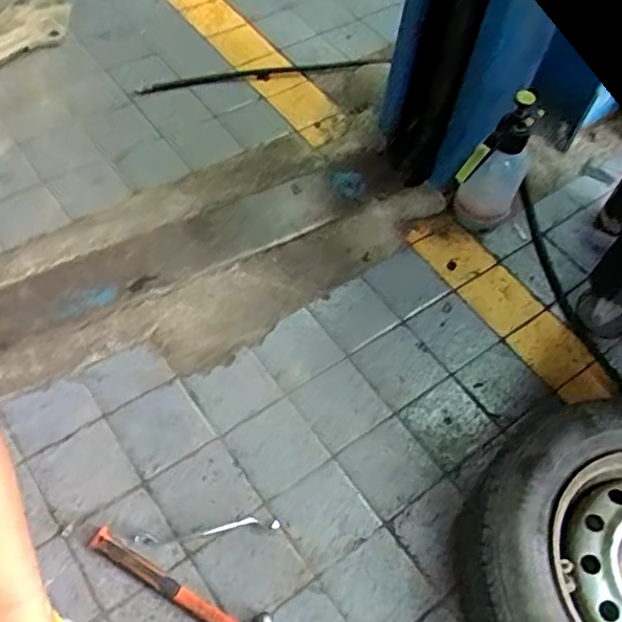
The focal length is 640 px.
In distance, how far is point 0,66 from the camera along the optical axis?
1762mm

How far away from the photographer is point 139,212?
1487 millimetres

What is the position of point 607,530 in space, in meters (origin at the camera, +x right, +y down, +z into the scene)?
(0.470, 0.348, 1.017)

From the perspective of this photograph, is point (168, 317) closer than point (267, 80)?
Yes

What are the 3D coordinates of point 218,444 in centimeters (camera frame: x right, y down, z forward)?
(-17.3, 25.0, 120.1)

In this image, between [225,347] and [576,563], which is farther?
[225,347]

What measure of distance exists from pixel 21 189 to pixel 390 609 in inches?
47.45

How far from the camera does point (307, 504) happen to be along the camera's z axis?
3.750ft

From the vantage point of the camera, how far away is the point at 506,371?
1.339 m

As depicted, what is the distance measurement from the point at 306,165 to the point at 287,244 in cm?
25.7

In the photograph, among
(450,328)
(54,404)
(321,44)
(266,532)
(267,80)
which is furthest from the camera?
(321,44)

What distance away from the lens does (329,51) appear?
2.215 meters

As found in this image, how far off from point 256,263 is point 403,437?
0.511m

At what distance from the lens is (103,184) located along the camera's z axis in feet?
5.083

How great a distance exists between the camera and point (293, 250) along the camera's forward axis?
147.1 centimetres

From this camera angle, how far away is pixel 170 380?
1267mm

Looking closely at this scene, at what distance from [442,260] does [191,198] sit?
58.9 cm

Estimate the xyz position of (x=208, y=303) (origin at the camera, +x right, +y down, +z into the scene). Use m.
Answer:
(-0.217, -0.017, 1.367)

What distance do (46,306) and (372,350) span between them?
27.07 inches

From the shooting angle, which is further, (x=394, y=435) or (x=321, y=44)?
(x=321, y=44)

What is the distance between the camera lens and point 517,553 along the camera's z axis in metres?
1.000

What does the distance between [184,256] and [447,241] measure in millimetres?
618

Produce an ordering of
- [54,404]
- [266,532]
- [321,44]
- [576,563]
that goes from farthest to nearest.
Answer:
1. [321,44]
2. [54,404]
3. [266,532]
4. [576,563]
